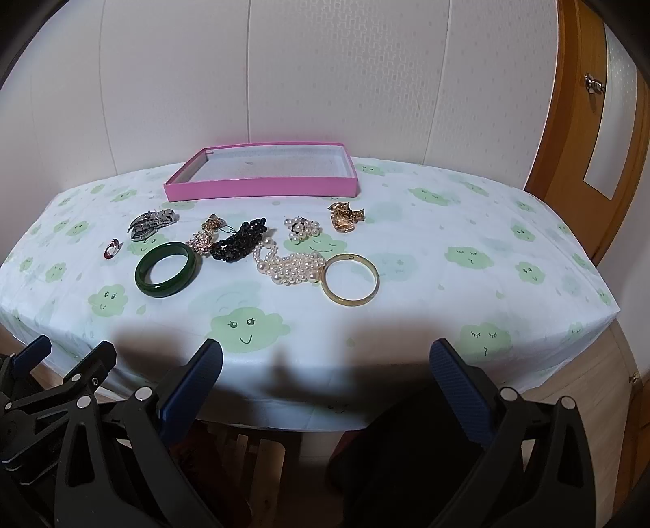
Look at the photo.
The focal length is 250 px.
- the open pink tray at (260,189) camera depth (cm): 32.9
- depth at pixel (127,177) (cm): 42.7
- lens-to-pixel (292,81) distance (cm): 37.5
